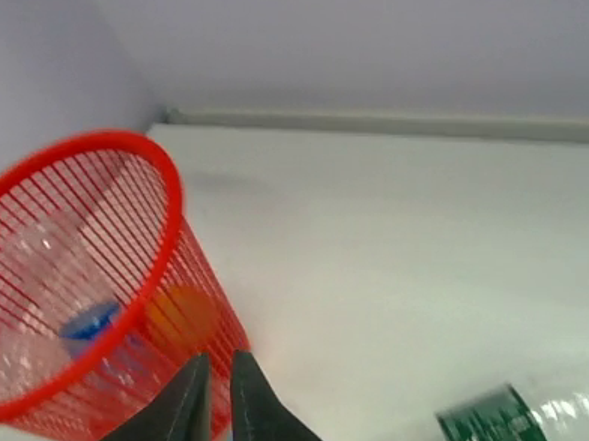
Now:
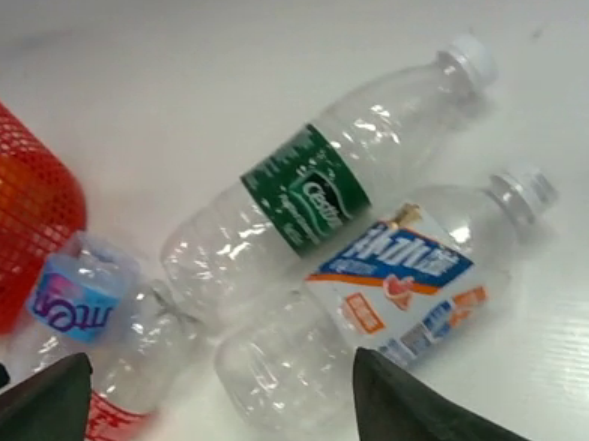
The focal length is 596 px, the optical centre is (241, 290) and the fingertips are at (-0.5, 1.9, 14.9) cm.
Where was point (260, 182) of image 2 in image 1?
[460, 432]
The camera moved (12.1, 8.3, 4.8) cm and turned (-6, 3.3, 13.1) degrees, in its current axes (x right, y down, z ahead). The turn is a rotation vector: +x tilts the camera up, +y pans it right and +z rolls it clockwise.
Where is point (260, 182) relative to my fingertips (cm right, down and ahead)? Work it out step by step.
Match in image 1: (460, 432)
Lens distortion: small
Without the rotation = (460, 432) rotated by (6, -3.3, -13.1) degrees = (438, 319)
Shift in x = 438 - 260 = 178 px
Pixels from centre = 438 - 241 = 197 px
Depth = (focal length * move right - pixels from centre * move ahead) / shift = (596 * 12.1 - 197 * 4.8) / 178 = (7211.6 - 945.6) / 178 = 6266 / 178 = 35.2 cm
Right of the camera = (x - centre x) * depth / focal length = (260 - 241) * 35.2 / 596 = 1.1 cm
Down from the camera = (y - centre y) * depth / focal length = (182 - 290) * 35.2 / 596 = -6.4 cm
Offset = (right, down, depth) - fingertips = (1.1, -6.4, 35.2) - (-0.5, 1.9, 14.9) = (1.6, -8.3, 20.3) cm
Between the fingers? no
